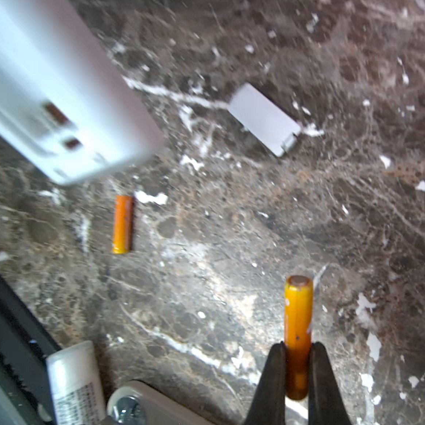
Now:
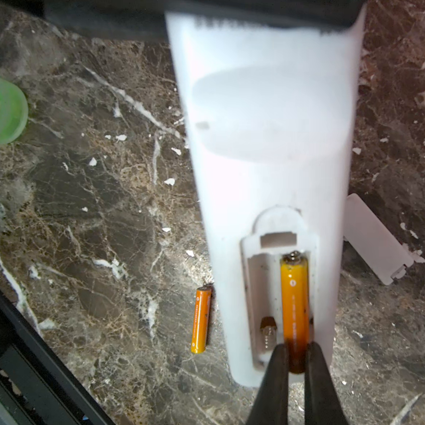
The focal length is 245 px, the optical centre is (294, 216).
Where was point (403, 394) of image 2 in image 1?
[311, 266]
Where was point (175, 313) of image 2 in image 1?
[103, 226]
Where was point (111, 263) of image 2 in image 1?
[52, 192]
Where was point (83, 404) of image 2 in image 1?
[30, 327]
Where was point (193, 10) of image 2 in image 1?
out of view
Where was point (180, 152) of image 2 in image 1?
hidden
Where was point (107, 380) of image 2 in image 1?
[48, 300]
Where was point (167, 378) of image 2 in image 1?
[99, 288]
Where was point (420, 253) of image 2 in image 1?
[313, 126]
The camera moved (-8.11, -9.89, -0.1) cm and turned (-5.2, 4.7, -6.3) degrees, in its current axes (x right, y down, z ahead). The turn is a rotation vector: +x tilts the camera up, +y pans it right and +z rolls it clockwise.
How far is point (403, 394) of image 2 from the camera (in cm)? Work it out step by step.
Same point in image 1: (311, 266)
Lens distortion: small, but non-square pixels can throw off triangulation
Depth by eye ≈ 17.0 cm
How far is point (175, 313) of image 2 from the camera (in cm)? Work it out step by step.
Same point in image 1: (103, 226)
Lens distortion: small, but non-square pixels can throw off triangulation
Depth by eye ≈ 19.0 cm
